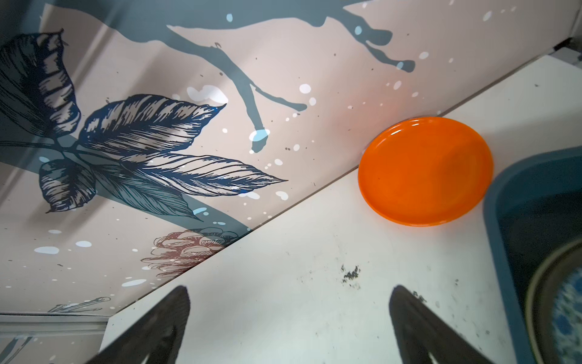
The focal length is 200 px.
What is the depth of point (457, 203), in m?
0.234
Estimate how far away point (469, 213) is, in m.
0.233
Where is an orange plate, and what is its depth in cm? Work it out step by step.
Location: (425, 172)
Edges: (426, 117), (426, 226)
Span in the image = 226 − 117 = 109 px
Real span ≈ 14.5 cm
Depth = focal length × real span / span in the image = 200 × 14.5 / 109 = 26.6 cm
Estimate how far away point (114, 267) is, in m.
0.468
